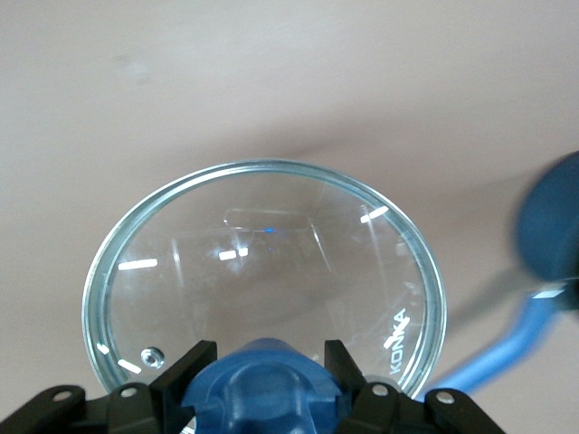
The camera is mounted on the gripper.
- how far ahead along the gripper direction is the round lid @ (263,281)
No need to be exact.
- I'd say 12 centimeters.
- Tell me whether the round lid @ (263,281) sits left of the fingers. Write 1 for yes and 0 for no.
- 1
